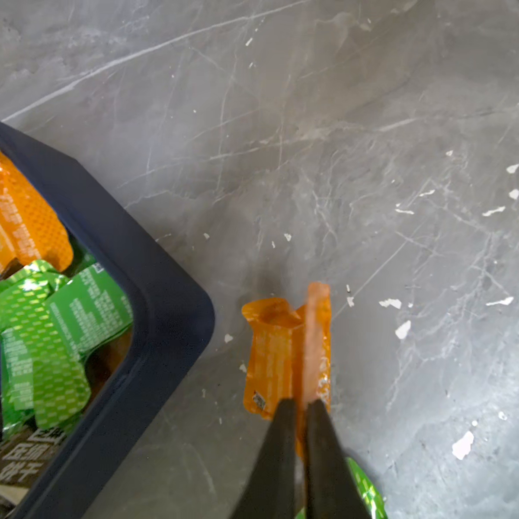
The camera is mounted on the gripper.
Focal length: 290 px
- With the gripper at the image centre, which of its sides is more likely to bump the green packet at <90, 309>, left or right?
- Left.
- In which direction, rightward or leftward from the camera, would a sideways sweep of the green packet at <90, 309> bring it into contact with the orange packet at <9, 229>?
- Leftward.
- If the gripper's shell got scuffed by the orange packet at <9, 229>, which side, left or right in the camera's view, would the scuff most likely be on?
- Left.
